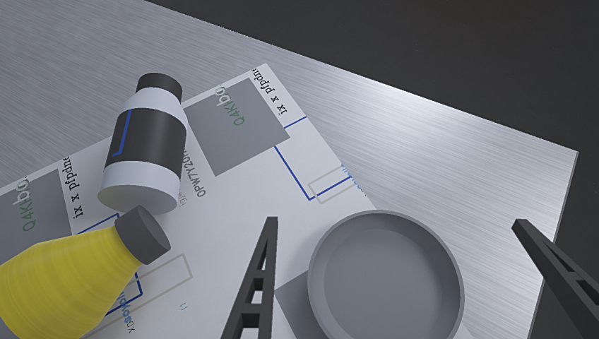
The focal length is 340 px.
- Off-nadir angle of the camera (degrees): 30
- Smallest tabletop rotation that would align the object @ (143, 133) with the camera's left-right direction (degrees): 87
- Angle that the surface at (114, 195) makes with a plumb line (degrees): 0
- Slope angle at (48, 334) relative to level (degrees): 65
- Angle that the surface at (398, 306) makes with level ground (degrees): 0
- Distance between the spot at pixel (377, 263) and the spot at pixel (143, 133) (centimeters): 15.4
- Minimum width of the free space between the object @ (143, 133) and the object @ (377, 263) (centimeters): 8.7
